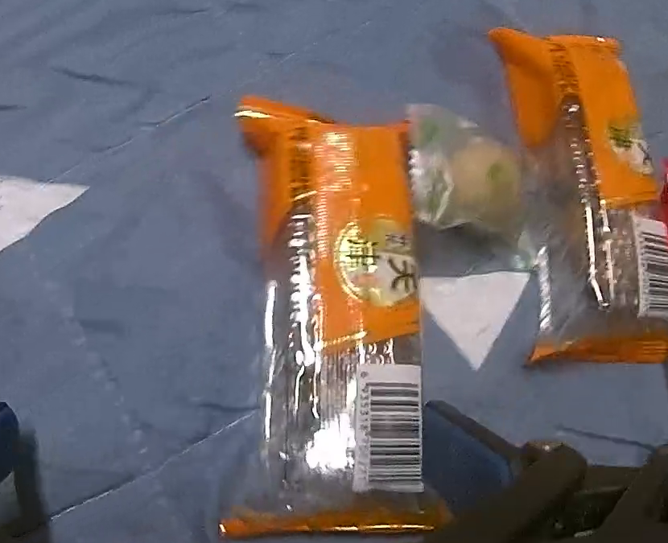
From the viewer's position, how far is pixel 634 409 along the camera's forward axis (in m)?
0.18

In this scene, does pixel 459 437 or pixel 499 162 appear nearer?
pixel 459 437

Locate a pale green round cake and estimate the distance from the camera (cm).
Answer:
(468, 183), 17.2 cm

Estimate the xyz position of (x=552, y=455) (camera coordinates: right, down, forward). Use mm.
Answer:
(39, 31, 97)

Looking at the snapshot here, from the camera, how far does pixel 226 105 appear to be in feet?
0.67

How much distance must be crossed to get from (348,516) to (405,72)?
155 millimetres

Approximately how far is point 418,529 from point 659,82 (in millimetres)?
209

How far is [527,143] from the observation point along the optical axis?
21.0 cm

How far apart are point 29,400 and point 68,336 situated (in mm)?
23

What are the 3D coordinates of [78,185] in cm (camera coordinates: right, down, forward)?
(-8.4, -2.9, 18.5)

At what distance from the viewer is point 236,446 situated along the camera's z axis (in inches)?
6.33

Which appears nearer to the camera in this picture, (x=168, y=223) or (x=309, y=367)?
(x=309, y=367)

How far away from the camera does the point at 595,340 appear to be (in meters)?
0.18

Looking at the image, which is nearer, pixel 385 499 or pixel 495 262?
pixel 385 499

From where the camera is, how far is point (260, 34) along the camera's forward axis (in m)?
0.21

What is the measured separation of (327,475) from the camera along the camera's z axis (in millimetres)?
145

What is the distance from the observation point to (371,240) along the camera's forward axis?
0.523 ft

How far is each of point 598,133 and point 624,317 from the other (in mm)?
61
